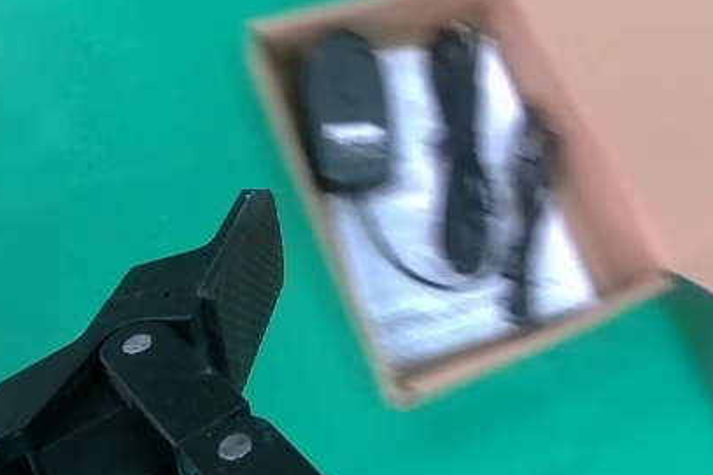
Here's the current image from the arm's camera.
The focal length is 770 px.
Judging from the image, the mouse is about 106 mm long.
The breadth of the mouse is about 56 mm.
